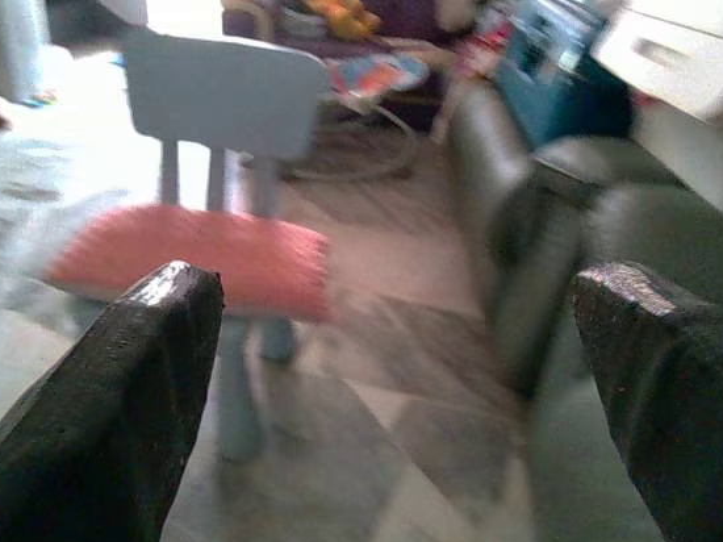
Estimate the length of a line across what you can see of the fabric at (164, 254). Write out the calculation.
True span ≈ 40.1 cm
Endpoints: (70, 245), (326, 271)
Span in the image = √((326 − 70)² + (271 − 245)²) = 257 px
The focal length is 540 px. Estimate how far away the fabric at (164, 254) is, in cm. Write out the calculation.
Depth = focal length × true span ÷ span in the image = 540 × 40.1 ÷ 257 = 84.3 cm
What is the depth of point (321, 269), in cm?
87.5
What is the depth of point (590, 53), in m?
0.944
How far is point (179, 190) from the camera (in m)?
0.997
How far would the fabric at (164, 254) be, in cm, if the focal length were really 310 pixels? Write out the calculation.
Depth = focal length × true span ÷ span in the image = 310 × 40.1 ÷ 257 = 48.4 cm
